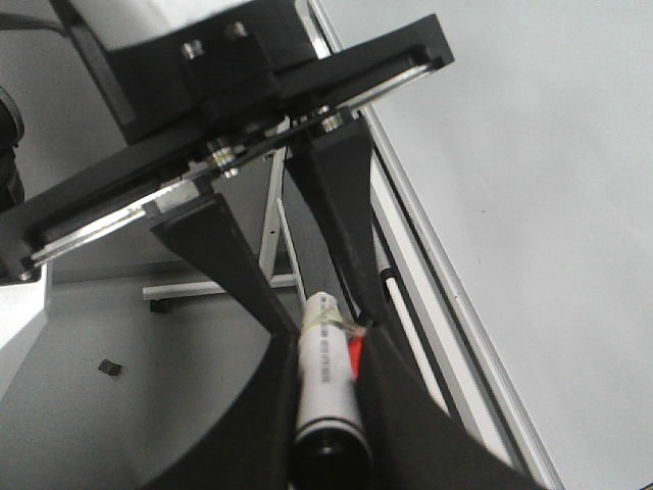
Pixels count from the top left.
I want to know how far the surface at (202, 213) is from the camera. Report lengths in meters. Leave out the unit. 0.157
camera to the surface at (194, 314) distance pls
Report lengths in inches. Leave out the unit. 48.8
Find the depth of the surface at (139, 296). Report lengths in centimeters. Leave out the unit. 124.4
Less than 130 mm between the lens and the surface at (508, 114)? Nope.
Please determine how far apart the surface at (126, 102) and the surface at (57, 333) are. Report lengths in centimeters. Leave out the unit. 117.8
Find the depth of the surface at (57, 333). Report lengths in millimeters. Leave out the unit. 1146
